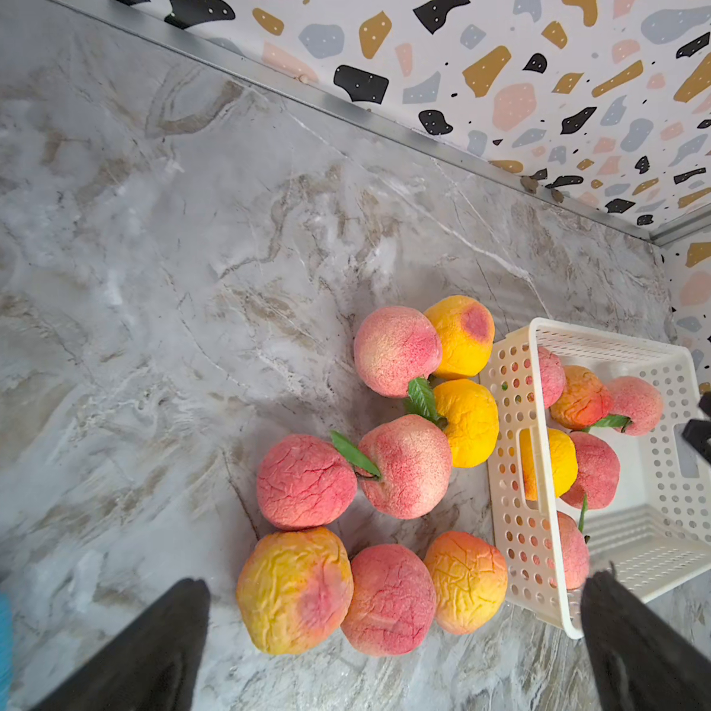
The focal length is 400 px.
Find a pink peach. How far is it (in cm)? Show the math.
Position in the image: (396, 339)
Edges: (362, 379), (427, 318)
Apparent span = √((427 − 362)² + (379 − 318)²) = 89 px
True span ≈ 6.7 cm
Distance from the camera = focal length × true span ÷ apparent span = 400 × 6.7 ÷ 89 = 30.1 cm
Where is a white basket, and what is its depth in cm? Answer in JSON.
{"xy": [656, 531], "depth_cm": 56.6}
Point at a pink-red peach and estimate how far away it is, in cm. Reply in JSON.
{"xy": [387, 620], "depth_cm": 26.0}
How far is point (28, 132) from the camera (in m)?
0.250
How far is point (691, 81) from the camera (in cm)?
44.4
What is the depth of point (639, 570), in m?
0.470
